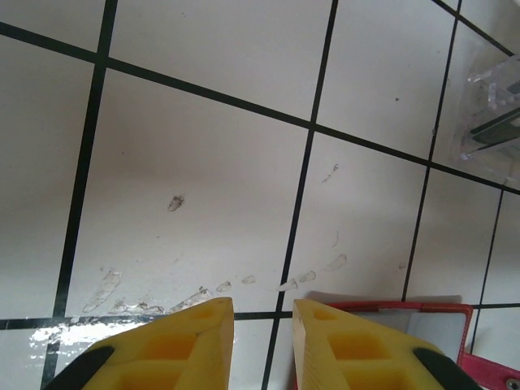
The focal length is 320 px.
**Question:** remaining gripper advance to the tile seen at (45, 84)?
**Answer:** 0.048 m forward.

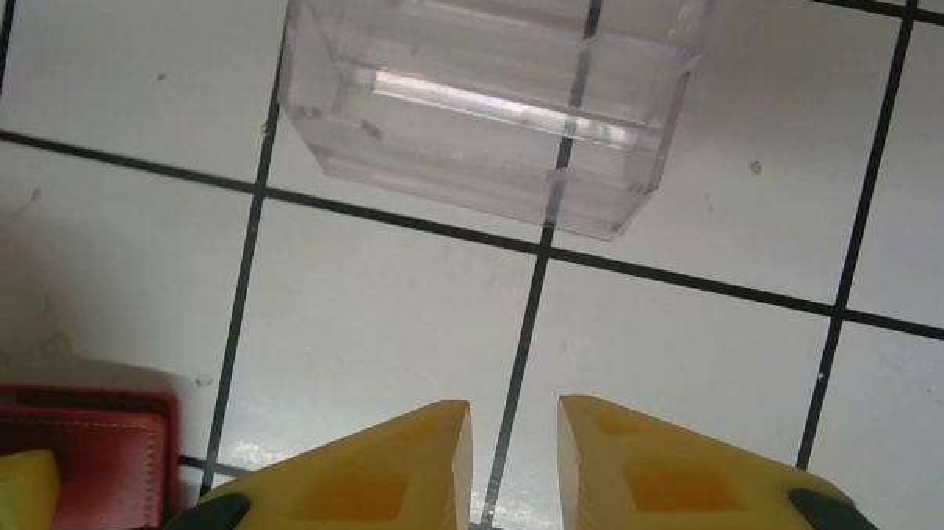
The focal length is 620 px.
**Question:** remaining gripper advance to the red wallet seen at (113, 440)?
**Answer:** 0.082 m forward.

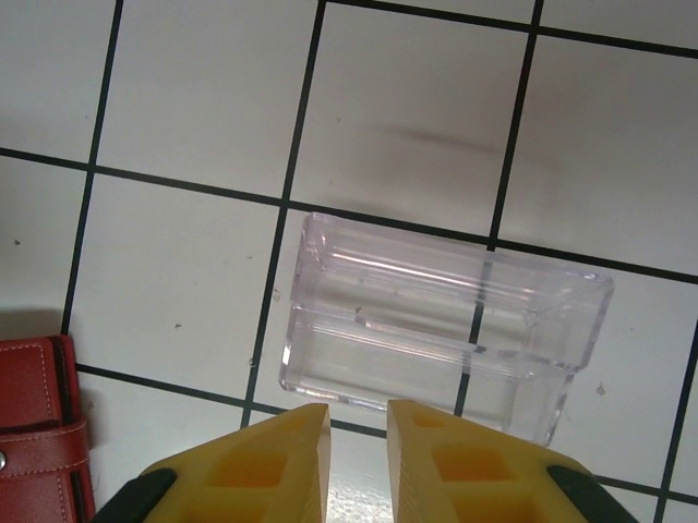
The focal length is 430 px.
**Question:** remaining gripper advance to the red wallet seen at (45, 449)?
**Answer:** 0.070 m forward.

